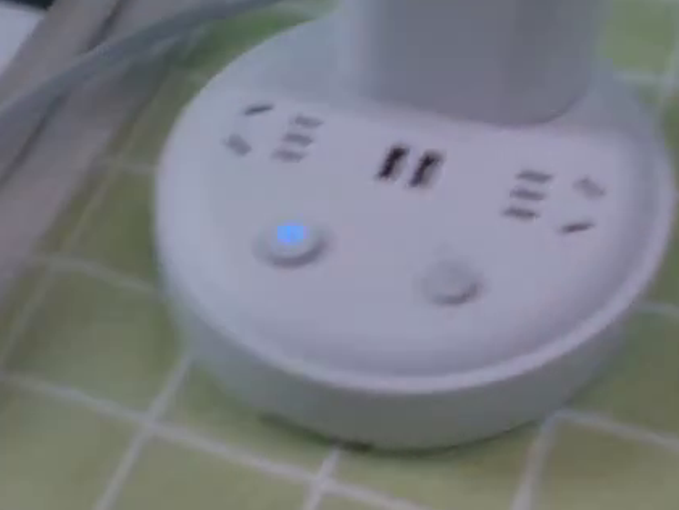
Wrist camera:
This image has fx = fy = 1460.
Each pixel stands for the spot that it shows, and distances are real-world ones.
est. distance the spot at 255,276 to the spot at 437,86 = 7.6 cm
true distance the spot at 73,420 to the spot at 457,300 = 10.5 cm
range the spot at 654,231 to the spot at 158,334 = 13.4 cm
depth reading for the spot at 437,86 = 40.2 cm
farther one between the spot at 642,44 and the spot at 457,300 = The spot at 642,44
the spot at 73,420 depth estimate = 38.0 cm
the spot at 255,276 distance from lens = 37.3 cm
